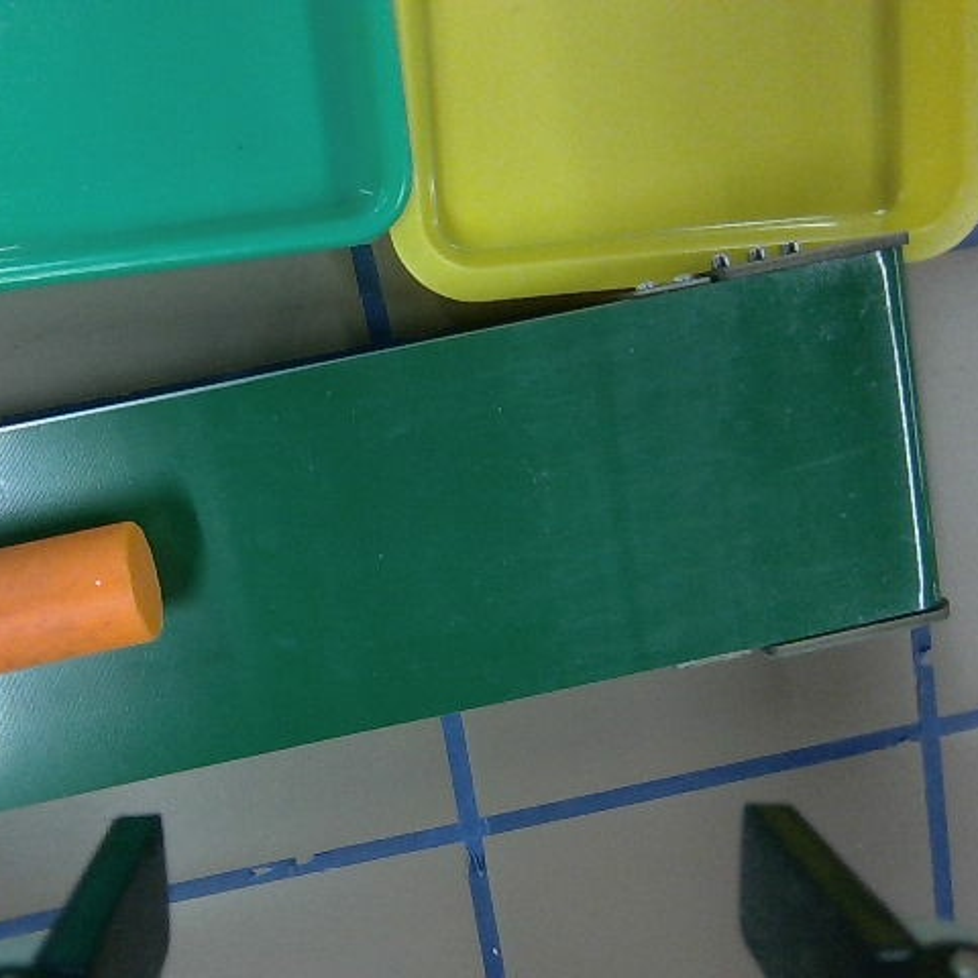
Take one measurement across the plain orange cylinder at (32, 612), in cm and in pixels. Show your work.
Real size ≈ 4.3 cm
Edges: (18, 544), (43, 662)
Size in pixels = √((43 - 18)² + (662 - 544)²) = 121 px
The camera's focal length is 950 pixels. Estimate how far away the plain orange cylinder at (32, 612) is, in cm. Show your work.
Distance = focal length × real size / size in pixels = 950 × 4.3 / 121 = 33.8 cm
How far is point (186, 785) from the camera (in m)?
0.456
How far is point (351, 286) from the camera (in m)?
0.424
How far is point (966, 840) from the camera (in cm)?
48.9
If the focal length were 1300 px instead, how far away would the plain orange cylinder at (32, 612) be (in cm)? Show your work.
Distance = focal length × real size / size in pixels = 1300 × 4.3 / 121 = 46.2 cm
